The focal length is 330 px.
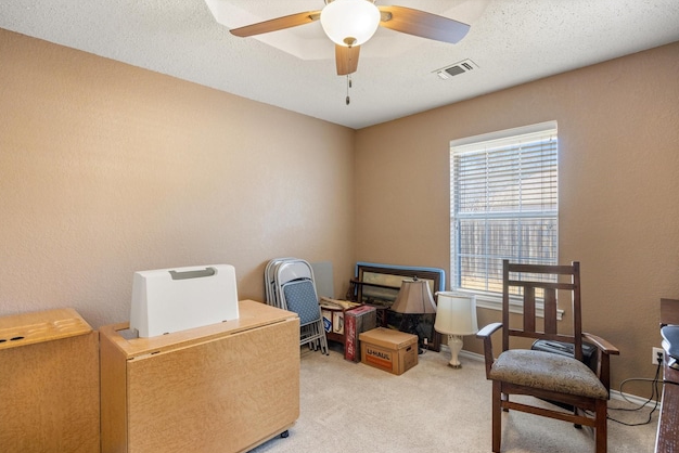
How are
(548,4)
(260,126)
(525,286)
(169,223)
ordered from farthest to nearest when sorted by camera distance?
(260,126), (169,223), (525,286), (548,4)

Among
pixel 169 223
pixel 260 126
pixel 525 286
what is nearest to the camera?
pixel 525 286

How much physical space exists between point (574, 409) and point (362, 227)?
261cm

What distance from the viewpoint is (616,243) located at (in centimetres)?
237

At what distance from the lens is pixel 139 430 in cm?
147

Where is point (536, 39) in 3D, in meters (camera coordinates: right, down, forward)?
(1.26, -1.20, 2.12)

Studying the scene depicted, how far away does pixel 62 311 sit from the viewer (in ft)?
6.77

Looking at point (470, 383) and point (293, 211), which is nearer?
point (470, 383)

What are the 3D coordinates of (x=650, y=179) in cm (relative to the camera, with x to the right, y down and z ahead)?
(212, -32, 225)

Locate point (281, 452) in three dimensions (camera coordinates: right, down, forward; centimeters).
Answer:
(-33, 129, 187)

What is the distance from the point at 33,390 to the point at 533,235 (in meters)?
3.51

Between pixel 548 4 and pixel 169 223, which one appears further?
pixel 169 223

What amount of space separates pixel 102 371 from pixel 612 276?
3.35m

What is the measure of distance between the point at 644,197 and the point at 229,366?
2893mm

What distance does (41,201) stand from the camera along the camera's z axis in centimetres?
209

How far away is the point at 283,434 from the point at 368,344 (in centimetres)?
117

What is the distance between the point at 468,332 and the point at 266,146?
2.52 metres

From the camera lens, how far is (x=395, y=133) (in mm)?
3739

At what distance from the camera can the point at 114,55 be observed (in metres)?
2.30

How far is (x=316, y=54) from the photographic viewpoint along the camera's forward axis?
2.36 m

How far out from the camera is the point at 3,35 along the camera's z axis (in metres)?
1.97

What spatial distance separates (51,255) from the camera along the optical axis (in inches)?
83.2

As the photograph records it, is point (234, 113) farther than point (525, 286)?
Yes
